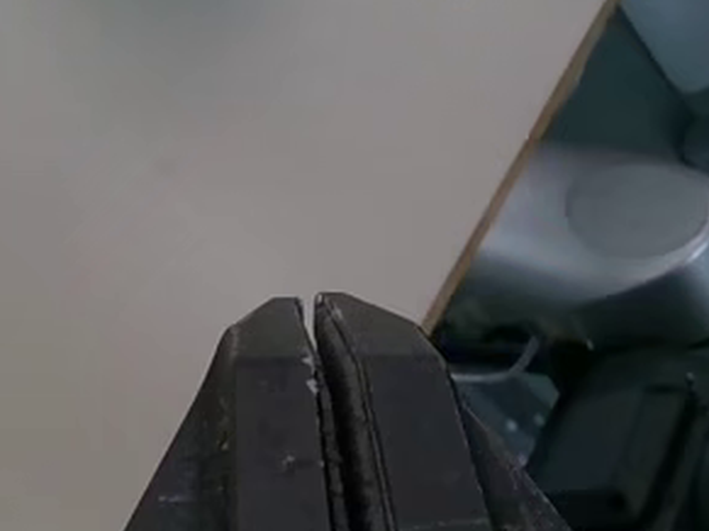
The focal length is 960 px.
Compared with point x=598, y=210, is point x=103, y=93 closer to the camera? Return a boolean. True
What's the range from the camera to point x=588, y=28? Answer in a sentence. It's roughly 25.1 cm from the lens.
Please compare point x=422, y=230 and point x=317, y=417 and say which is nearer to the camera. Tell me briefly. Point x=317, y=417.
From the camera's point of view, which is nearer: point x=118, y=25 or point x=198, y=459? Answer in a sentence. Point x=198, y=459 sits closer.
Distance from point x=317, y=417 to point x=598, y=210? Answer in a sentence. My estimate is 36.3 cm.
